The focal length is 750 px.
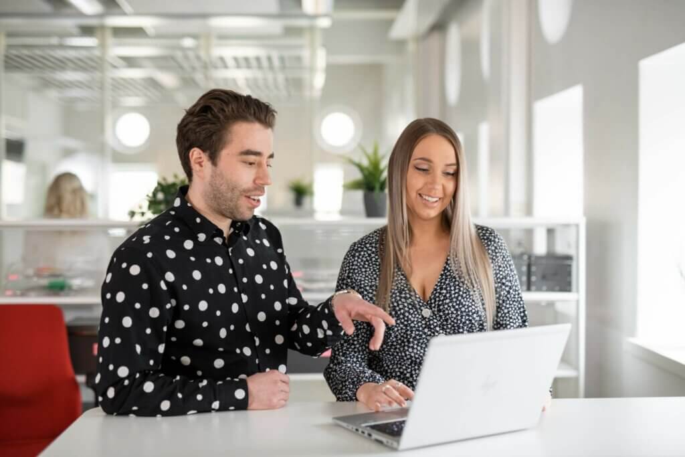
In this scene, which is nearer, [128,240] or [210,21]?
[128,240]

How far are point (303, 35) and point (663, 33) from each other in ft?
17.0

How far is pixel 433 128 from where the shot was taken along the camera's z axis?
2.23 meters

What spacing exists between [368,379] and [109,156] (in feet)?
20.2

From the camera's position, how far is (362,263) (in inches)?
86.0

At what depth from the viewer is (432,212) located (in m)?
2.21

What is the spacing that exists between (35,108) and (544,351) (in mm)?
7044

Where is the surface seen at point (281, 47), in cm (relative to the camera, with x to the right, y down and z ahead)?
(-64, -191, 790)

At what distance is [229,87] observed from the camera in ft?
25.6

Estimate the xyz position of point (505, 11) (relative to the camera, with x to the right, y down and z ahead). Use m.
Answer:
(1.15, -1.53, 5.29)

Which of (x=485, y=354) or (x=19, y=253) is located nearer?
(x=485, y=354)

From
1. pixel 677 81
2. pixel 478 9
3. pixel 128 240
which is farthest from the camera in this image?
pixel 478 9

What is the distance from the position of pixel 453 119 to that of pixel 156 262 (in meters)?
6.36

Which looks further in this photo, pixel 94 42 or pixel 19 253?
pixel 94 42

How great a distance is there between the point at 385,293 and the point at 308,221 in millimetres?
1790

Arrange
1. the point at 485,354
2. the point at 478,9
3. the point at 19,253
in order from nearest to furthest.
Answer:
the point at 485,354
the point at 19,253
the point at 478,9

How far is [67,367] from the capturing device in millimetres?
2961

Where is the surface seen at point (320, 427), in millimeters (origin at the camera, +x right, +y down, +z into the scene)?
(-48, 431, 1624)

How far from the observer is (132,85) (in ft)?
25.0

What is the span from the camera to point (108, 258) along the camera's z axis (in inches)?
157

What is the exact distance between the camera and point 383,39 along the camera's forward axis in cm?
806

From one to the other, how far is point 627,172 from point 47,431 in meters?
2.75

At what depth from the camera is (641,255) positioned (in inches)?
135
